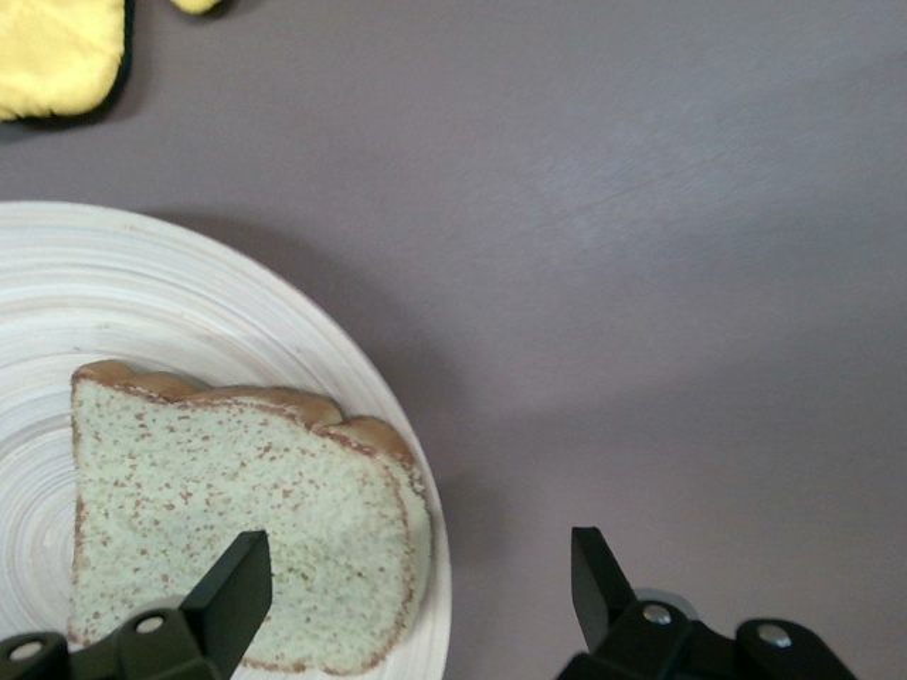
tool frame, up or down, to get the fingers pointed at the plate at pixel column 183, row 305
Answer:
up
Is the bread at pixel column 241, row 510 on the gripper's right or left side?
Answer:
left
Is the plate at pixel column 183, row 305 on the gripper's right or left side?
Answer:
left
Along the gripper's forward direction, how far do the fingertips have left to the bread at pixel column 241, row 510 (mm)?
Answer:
31 mm
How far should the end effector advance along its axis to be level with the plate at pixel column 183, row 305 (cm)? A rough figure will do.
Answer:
5 cm
